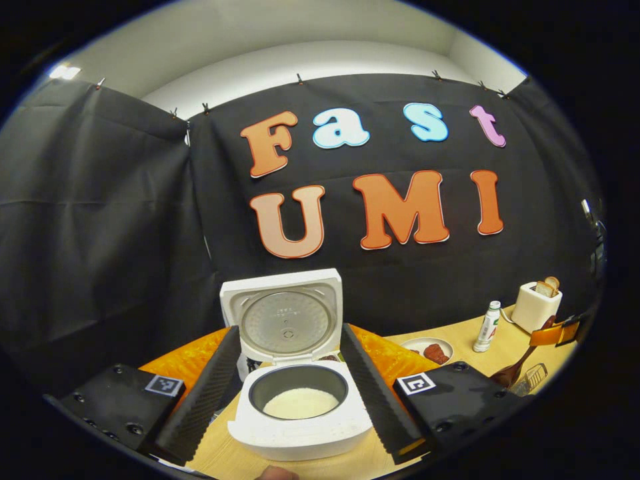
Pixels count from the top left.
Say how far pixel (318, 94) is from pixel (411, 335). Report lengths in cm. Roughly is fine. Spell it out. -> one hundred twenty-seven centimetres
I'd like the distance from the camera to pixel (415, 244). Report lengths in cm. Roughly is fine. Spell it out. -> seventy-eight centimetres
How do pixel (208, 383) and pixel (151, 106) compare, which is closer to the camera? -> pixel (208, 383)
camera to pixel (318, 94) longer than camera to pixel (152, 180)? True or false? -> true
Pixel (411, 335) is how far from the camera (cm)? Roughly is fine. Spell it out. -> seventy-one centimetres
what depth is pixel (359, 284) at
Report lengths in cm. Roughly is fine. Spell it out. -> eighty-three centimetres
